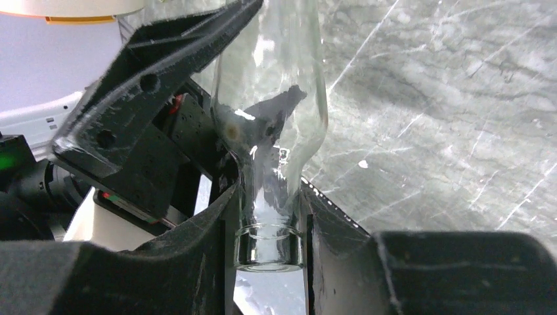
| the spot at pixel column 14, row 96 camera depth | 63.0 cm |
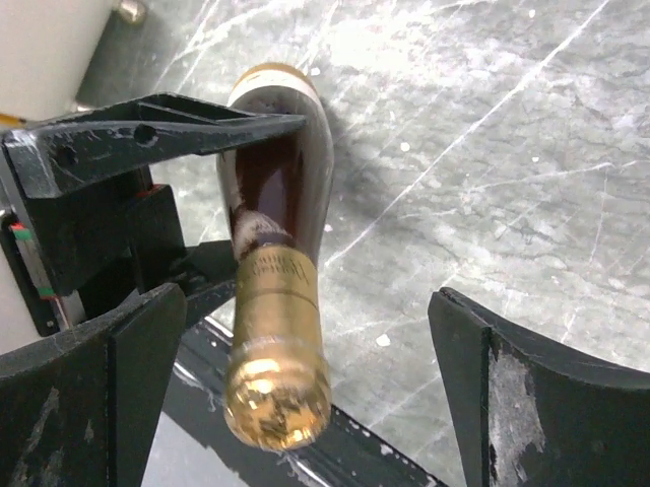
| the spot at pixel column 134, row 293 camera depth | 21.4 cm |
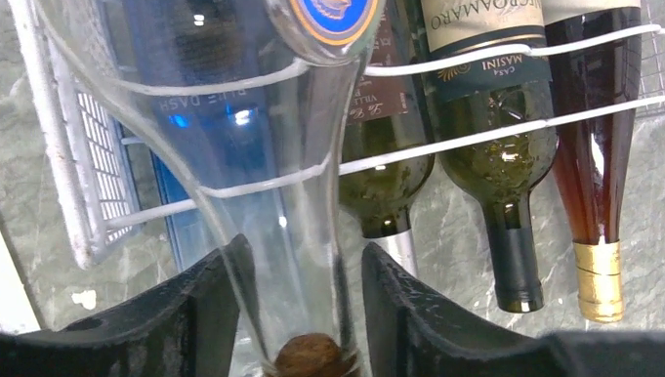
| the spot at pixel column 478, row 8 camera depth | 23.9 cm |
